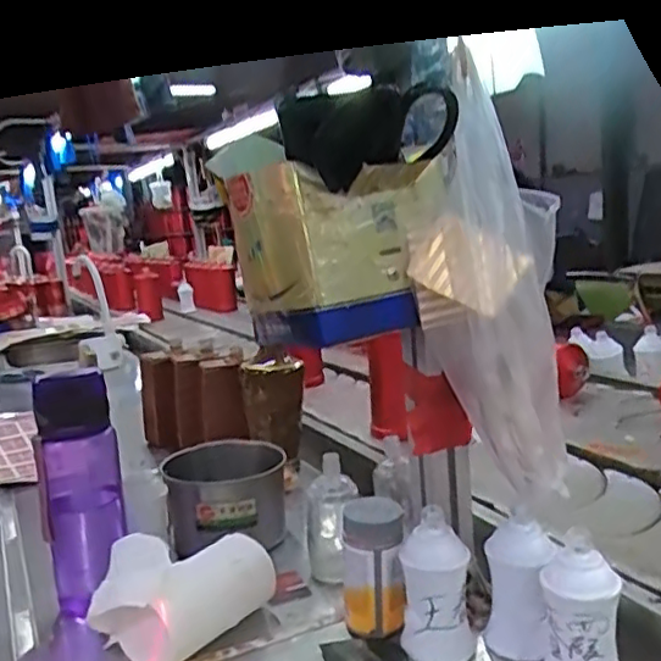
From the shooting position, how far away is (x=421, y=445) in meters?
0.626

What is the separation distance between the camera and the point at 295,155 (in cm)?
50.3

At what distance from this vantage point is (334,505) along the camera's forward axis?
0.694 metres

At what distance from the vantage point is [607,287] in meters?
2.129

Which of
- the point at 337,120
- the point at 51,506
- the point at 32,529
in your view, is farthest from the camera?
the point at 32,529

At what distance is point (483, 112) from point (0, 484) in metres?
0.850

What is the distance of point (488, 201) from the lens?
527 mm

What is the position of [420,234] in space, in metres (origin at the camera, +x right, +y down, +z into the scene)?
(0.068, -0.073, 0.536)

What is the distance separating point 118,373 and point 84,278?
0.752 m

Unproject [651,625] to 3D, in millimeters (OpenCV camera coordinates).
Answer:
(262, 240, 574)

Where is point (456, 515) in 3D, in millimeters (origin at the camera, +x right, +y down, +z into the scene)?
(118, 173, 660)

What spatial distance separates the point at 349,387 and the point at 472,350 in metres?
0.807

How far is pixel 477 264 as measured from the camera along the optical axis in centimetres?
52.4

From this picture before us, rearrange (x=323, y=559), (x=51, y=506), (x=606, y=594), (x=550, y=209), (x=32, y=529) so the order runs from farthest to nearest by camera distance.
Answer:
(x=32, y=529), (x=323, y=559), (x=51, y=506), (x=550, y=209), (x=606, y=594)

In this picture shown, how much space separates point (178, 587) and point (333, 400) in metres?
0.693

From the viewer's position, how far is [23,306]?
2550 millimetres

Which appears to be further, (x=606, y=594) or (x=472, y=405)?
(x=472, y=405)

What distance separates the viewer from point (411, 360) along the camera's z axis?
25.45 inches

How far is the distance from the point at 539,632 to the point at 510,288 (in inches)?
10.68

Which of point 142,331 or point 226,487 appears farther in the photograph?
point 142,331

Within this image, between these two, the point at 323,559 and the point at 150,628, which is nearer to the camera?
the point at 150,628

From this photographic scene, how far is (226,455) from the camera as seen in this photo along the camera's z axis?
0.838 meters

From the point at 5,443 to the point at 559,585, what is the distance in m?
0.889
